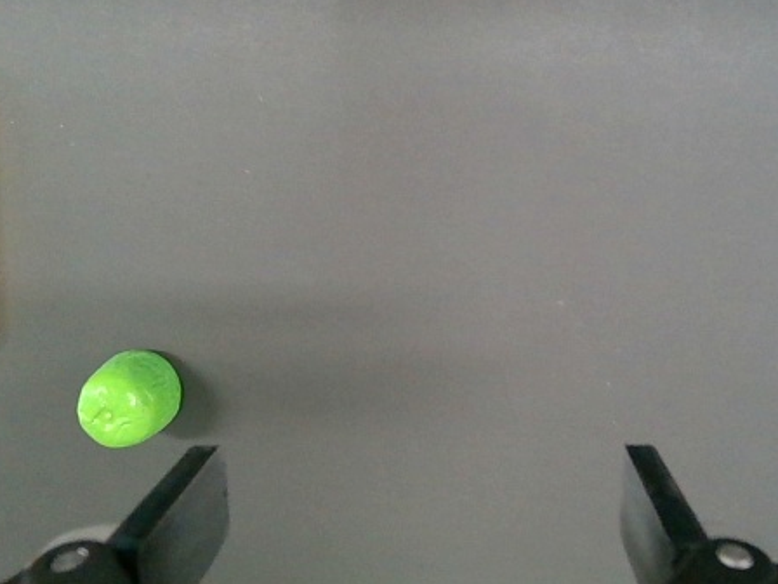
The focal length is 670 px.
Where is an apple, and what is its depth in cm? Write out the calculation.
Position in the image: (129, 397)
Endpoints: (98, 368), (160, 429)
Size in pixels = √((160 − 98)² + (429 − 368)²) = 87 px
True size ≈ 7.2 cm
Distance = focal length × true size ÷ size in pixels = 670 × 7.2 ÷ 87 = 55.4 cm
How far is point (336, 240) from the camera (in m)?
0.580
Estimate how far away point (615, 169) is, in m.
0.564
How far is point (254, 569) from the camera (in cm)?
63.5
